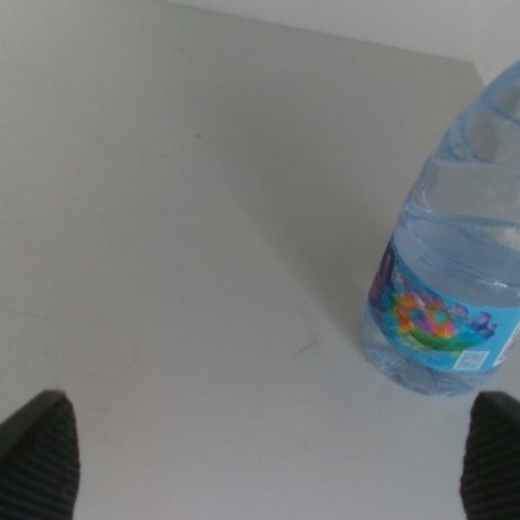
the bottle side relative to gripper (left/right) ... right
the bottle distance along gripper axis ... 12cm
